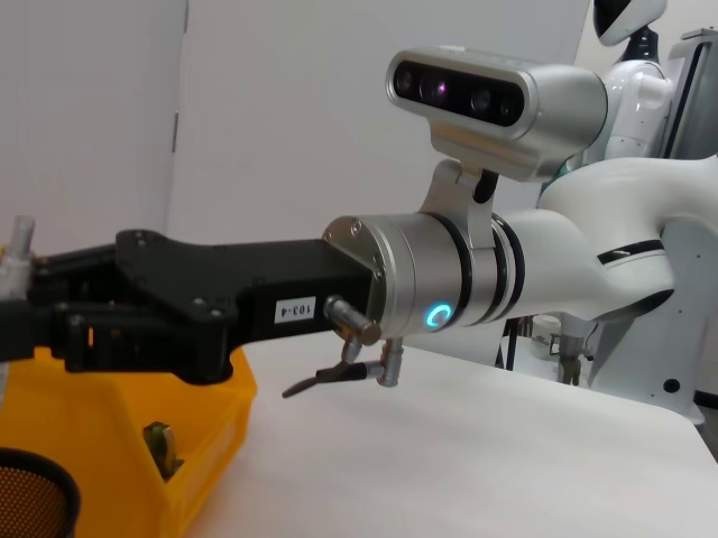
Pixel [270, 196] and pixel [100, 231] differ in depth, and the closer of them is pixel [100, 231].
Pixel [270, 196] and pixel [385, 426] sit about 12.0 inches from each other.
The depth of pixel [386, 209] minus the depth of pixel [385, 426] comes out to 6.3 inches.
Pixel [386, 209] and pixel [100, 231] are 11.4 inches apart.
In camera coordinates, pixel [92, 165] has a depth of 24.1 inches.
In camera coordinates, pixel [406, 342] has a depth of 30.1 inches.
Pixel [690, 147] lies at roughly 68.8 inches from the camera.
